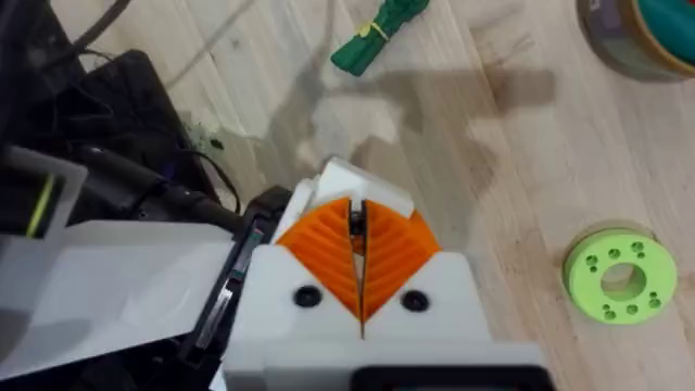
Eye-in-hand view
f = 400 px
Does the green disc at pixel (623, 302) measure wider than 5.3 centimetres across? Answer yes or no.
Yes
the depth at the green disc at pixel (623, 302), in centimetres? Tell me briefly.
The green disc at pixel (623, 302) lies at roughly 36 centimetres from the camera.
